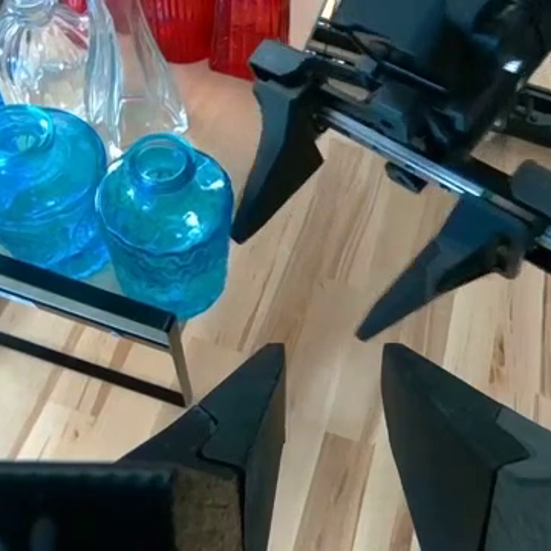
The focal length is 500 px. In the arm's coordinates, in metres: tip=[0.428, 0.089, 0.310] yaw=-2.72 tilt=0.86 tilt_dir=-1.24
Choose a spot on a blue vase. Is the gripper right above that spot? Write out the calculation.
Blue vase: at (164, 199)
Going straight down, the gripper lands at: (270, 499)
Error right in the picture ≈ -0.061 m
Error up in the picture ≈ 0.100 m
Picture right, in the arm's axes = (cos(yaw), sin(yaw)) = (cos(-2.72), sin(-2.72)) = (-0.912, -0.409)
Picture up, in the arm's axes = (-sin(yaw), cos(yaw)) = (0.409, -0.912)
Move = error right × picture right + error up × picture up = -0.061 × (-0.912, -0.409) + 0.100 × (0.409, -0.912) = (0.097, -0.066) m
New position = tip + move = (0.428, 0.089) + (0.097, -0.066) = (0.525, 0.023) m
Length of the move = √(0.097² + (-0.066)²) = 0.117 m
Lined up (within 0.02 m)? 0.117 ≥ 0.02, so no
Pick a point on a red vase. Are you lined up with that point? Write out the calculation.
Red vase: at (242, 23)
Going straight down, the gripper lands at: (270, 499)
Error right in the picture ≈ -0.036 m
Error up in the picture ≈ 0.285 m
Picture right, in the arm's axes = (cos(yaw), sin(yaw)) = (cos(-2.72), sin(-2.72)) = (-0.912, -0.409)
Picture up, in the arm's axes = (-sin(yaw), cos(yaw)) = (0.409, -0.912)
Move = error right × picture right + error up × picture up = -0.036 × (-0.912, -0.409) + 0.285 × (0.409, -0.912) = (0.149, -0.245) m
New position = tip + move = (0.428, 0.089) + (0.149, -0.245) = (0.577, -0.156) m
Length of the move = √(0.149² + (-0.245)²) = 0.287 m
Lined up (within 0.02 m)? 0.287 ≥ 0.02, so no
